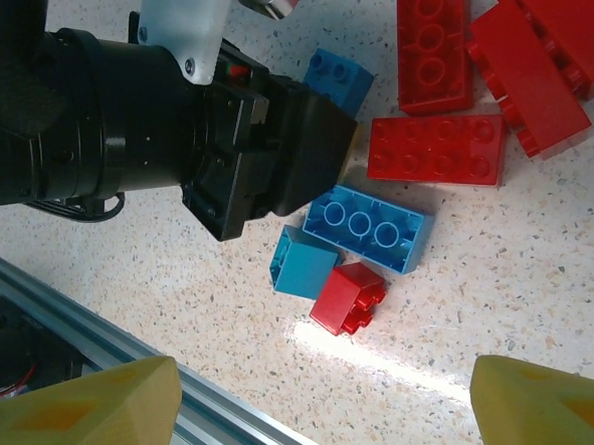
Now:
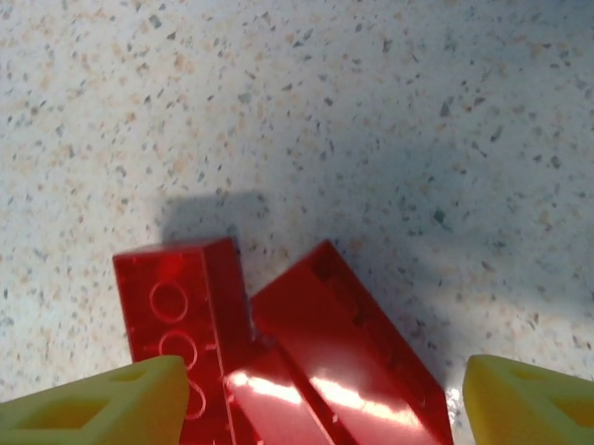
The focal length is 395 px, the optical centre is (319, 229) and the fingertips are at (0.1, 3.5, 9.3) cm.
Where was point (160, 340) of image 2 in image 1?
[419, 32]
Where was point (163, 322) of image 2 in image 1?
[423, 20]
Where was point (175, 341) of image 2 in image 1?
[430, 30]
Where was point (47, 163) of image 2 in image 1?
out of view
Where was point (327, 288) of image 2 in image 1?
out of view
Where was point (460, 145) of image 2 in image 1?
out of view
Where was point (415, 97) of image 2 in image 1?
out of view
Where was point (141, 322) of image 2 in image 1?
[407, 24]
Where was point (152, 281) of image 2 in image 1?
out of view
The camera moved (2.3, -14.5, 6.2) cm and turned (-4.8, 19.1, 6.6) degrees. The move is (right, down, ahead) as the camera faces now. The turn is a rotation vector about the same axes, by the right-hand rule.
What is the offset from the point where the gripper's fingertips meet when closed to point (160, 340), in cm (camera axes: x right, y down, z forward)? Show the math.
Match in image 1: (419, 32)
Lens distortion: small
Without the rotation = (419, 32) rotated by (4.8, -19.1, -6.6) degrees = (261, -10)
Disparity in y = -10 - 340 = -350 px
Pixels from centre = -10 - 229 = -239 px
Depth = (focal length * move down - pixels from centre * move ahead) / disparity = (395 * (-14.5) - (-239) * 6.2) / (-350) = (-5727.5 - (-1481.8)) / (-350) = -4245.7 / (-350) = 12.1 cm
Right of the camera = (x - centre x) * depth / focal length = (160 - 319) * 12.1 / 395 = -4.9 cm
Down from the camera = (y - centre y) * depth / focal length = (340 - 229) * 12.1 / 395 = 3.4 cm
From the fingertips = (right, down, depth) - fingertips = (-4.9, 3.4, 12.1) - (0.1, 3.5, 9.3) = (-5.0, -0.1, 2.8) cm
Between the fingers? no
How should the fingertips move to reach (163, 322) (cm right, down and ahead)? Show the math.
Match in image 1: (423, 20)
Lens distortion: small
Without the rotation = (423, 20) rotated by (4.8, -19.1, -6.6) degrees = (264, -23)
Disparity in y = -23 - 322 = -345 px
Pixels from centre = -23 - 229 = -252 px
Depth = (focal length * move down - pixels from centre * move ahead) / disparity = (395 * (-14.5) - (-252) * 6.2) / (-345) = (-5727.5 - (-1562.4)) / (-345) = -4165.1 / (-345) = 12.1 cm
Right of the camera = (x - centre x) * depth / focal length = (163 - 319) * 12.1 / 395 = -4.8 cm
Down from the camera = (y - centre y) * depth / focal length = (322 - 229) * 12.1 / 395 = 2.8 cm
From the fingertips = (right, down, depth) - fingertips = (-4.8, 2.8, 12.1) - (0.1, 3.5, 9.3) = (-4.9, -0.7, 2.8) cm
Between the fingers? no
